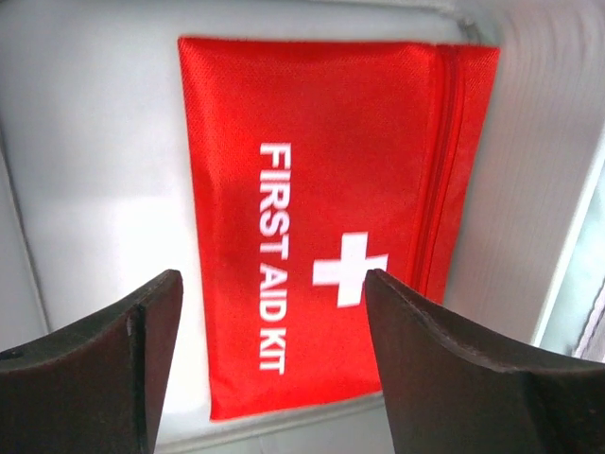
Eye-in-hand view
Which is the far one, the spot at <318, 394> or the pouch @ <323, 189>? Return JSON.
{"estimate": "spot at <318, 394>"}
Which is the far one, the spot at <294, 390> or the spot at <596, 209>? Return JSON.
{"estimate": "spot at <294, 390>"}
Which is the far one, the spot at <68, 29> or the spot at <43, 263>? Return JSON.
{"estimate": "spot at <43, 263>"}
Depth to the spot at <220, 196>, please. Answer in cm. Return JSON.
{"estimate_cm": 16.8}
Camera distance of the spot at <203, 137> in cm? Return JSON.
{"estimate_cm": 16.0}
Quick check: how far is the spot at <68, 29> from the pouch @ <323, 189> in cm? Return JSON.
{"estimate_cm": 11.5}
